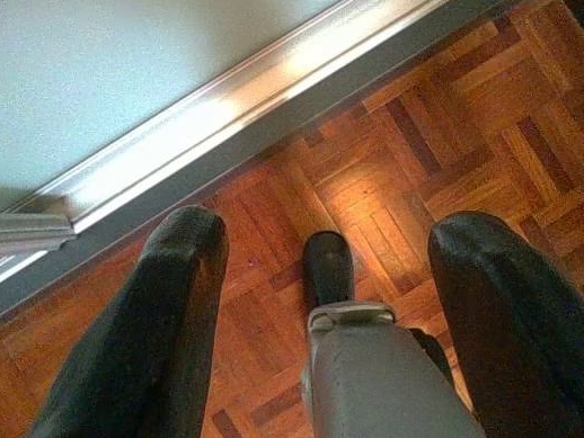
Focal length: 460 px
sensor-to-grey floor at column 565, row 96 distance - No grey floor in this image
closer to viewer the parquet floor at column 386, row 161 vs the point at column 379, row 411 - The point at column 379, row 411
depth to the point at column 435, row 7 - 55cm
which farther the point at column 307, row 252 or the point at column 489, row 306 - The point at column 307, row 252
